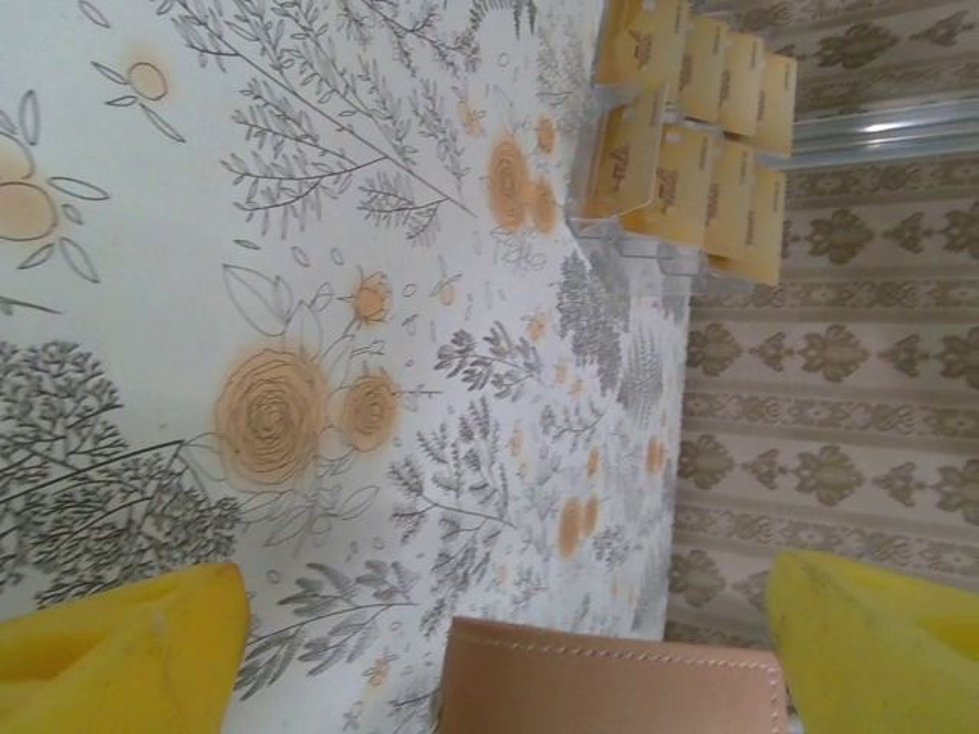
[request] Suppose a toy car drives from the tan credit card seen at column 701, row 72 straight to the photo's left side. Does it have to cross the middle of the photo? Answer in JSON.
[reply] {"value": "yes"}
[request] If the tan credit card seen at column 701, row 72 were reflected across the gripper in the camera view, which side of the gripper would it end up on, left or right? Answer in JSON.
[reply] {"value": "left"}
